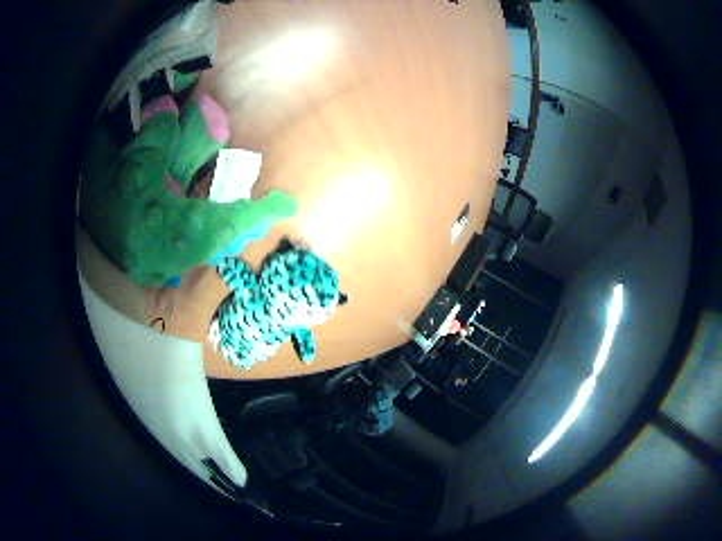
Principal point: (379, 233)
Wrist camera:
Question: Please give distance of the surface at column 307, row 303 from the surface at column 321, row 192.
A) 0.197 meters
B) 0.112 meters
Answer: B

Question: What depth would a depth sensor at the camera report for the surface at column 307, row 303?
A) 0.625 meters
B) 0.133 meters
C) 0.288 meters
D) 1.356 meters
Answer: B

Question: So how far away from us is the surface at column 513, row 327 in this picture?
A) 2.649 meters
B) 1.865 meters
C) 5.344 meters
D) 3.763 meters
Answer: D

Question: How far from the camera would you say the surface at column 371, row 336 is?
A) 0.510 meters
B) 0.910 meters
C) 1.623 meters
Answer: A

Question: What's the depth to the surface at column 371, row 77?
A) 0.066 meters
B) 0.144 meters
C) 0.213 meters
D) 0.098 meters
Answer: B

Question: Tell me if the surface at column 339, row 145 is beyond 0.3 meters from the camera.
A) Yes
B) No
Answer: B

